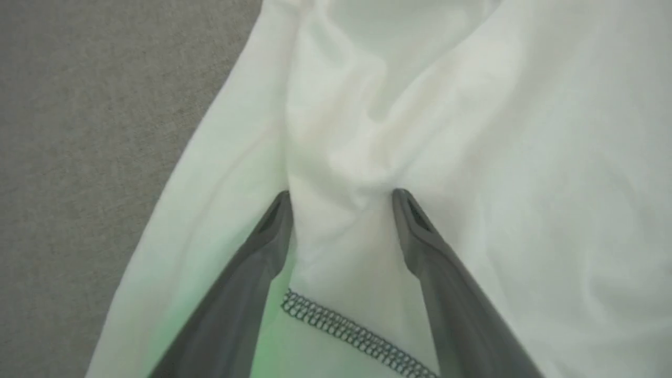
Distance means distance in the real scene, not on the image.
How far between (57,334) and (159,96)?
119 millimetres

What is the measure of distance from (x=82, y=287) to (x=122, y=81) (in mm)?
92

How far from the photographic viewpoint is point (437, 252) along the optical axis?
3.19 inches

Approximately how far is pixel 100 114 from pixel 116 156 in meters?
0.023

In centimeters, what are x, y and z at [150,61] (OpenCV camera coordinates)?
(-8.2, -5.3, 11.1)

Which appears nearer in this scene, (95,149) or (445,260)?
(445,260)

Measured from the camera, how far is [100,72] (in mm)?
115

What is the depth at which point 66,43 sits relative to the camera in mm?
122

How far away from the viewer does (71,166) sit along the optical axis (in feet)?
0.364

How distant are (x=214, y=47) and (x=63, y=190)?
0.311 feet

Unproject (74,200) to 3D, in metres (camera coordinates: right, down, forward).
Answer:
(-0.115, 0.009, 0.109)

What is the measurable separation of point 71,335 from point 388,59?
18.8 centimetres

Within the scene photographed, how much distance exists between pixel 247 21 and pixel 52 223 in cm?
12.9

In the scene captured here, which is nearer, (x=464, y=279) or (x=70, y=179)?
(x=464, y=279)

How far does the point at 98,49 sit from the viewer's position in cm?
11.8

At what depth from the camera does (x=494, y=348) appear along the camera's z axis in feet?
0.180

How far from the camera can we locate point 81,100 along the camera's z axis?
115mm

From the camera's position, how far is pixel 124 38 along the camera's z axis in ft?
0.381

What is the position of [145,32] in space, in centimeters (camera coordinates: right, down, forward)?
(-8.7, -6.9, 11.5)

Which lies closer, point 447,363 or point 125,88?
point 447,363

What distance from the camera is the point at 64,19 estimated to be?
125mm
